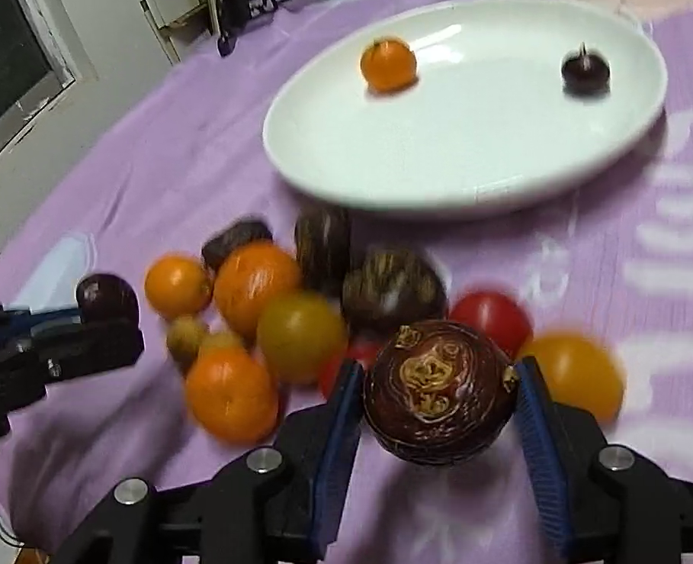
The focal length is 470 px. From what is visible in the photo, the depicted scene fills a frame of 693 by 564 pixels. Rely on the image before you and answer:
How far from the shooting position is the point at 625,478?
0.066m

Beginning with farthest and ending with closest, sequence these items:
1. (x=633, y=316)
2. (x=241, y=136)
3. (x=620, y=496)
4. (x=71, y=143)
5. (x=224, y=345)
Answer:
(x=71, y=143), (x=241, y=136), (x=224, y=345), (x=633, y=316), (x=620, y=496)

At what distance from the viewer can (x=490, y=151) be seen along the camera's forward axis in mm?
244

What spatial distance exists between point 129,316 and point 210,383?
4.2cm

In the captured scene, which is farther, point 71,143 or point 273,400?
point 71,143

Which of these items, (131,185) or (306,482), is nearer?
(306,482)

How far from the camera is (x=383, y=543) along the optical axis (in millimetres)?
142

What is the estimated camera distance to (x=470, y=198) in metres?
0.185

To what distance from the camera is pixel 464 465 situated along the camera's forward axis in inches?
5.94

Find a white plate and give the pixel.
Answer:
[465, 182]

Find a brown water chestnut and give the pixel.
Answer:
(438, 403)

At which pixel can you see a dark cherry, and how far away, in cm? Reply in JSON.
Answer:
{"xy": [585, 72], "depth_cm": 22.9}

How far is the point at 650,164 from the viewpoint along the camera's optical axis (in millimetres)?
202

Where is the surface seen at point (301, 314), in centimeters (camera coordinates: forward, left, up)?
(18.4, 1.8, -1.3)

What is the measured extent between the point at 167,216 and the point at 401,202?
0.206 meters

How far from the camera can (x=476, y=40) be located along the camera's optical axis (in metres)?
0.331

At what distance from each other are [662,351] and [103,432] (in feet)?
0.863

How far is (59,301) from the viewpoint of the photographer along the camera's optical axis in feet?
1.029

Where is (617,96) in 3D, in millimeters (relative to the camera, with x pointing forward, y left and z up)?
(230, -158, 111)

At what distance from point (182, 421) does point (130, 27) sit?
1.538 meters
